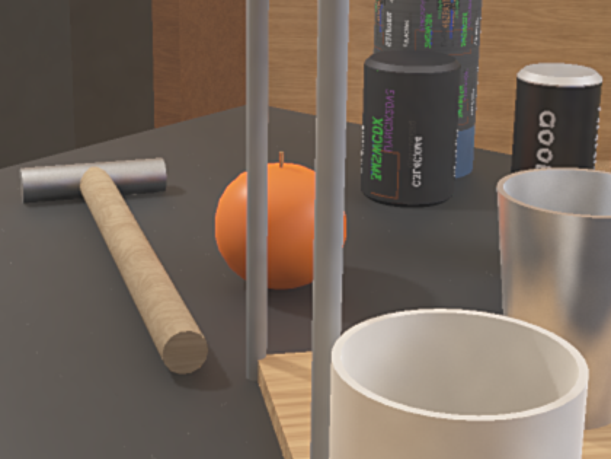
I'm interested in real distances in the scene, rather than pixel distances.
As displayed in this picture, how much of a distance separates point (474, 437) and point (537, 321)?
200 mm

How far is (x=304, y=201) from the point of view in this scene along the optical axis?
720 mm

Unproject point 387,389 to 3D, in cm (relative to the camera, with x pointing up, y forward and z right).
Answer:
(-5.8, 43.7, 3.0)

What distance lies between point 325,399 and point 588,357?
15.5 centimetres

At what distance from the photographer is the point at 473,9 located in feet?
3.133

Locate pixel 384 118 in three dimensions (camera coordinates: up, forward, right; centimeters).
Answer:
(8.3, 89.7, 6.0)

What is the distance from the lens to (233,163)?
3.360ft

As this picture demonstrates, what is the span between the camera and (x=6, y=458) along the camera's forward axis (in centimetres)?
55.6

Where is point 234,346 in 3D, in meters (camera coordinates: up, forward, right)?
(-0.065, 0.676, -0.040)

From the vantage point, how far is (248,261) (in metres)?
0.616

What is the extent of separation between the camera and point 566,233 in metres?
0.525

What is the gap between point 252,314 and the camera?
0.623 meters

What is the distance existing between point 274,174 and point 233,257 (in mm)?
57

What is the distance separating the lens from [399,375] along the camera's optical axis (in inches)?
17.22

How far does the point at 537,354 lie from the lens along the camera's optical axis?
42.1 cm
